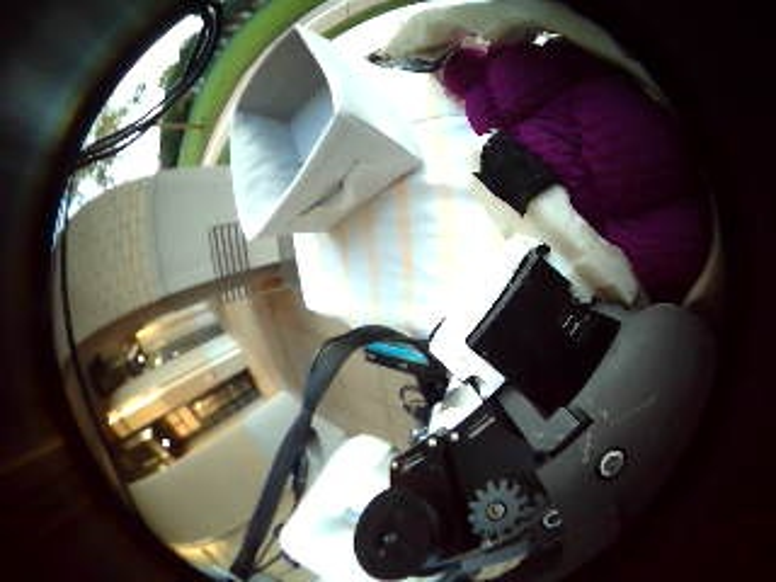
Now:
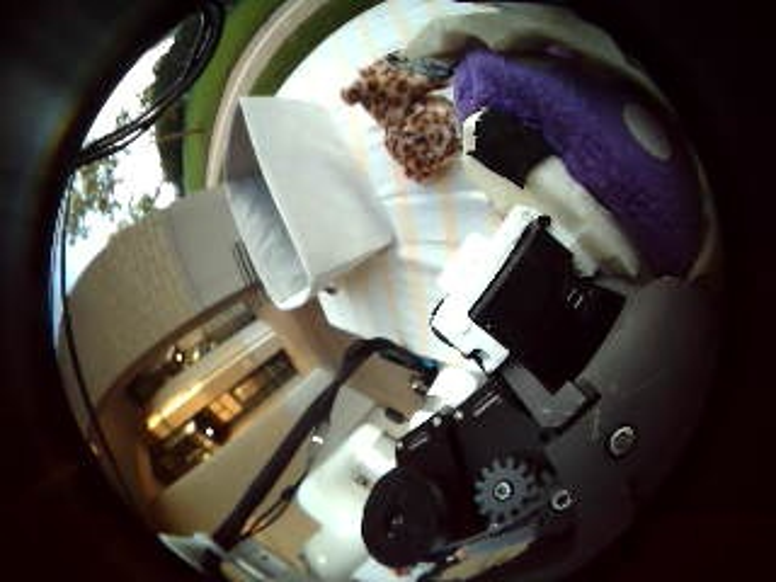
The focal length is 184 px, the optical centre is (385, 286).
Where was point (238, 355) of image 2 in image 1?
[201, 367]
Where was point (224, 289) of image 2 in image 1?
[192, 278]
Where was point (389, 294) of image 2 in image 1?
[403, 239]
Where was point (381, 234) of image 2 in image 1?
[411, 145]
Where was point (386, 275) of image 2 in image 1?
[404, 210]
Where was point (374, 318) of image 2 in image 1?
[374, 284]
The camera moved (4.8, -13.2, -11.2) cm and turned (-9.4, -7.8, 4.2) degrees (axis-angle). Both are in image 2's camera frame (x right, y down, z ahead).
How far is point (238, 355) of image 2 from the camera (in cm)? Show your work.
Same point in image 1: (201, 367)
Lens distortion: too large to triangulate
Estimated depth: about 443.4 cm
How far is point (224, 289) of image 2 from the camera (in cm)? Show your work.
Same point in image 1: (192, 278)
Lens distortion: too large to triangulate
Estimated depth: about 103.0 cm
